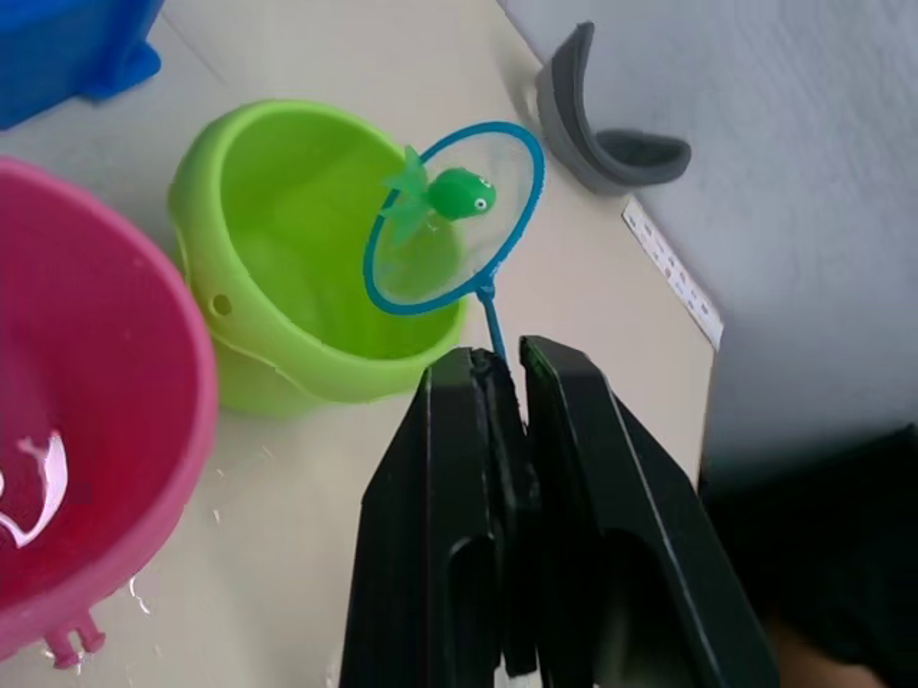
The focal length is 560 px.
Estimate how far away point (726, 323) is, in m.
0.689
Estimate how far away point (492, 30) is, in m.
0.553
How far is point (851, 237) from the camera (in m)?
0.572
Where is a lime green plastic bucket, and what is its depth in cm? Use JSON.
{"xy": [301, 290], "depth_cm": 27.4}
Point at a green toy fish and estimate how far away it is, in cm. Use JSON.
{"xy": [461, 194], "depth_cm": 19.7}
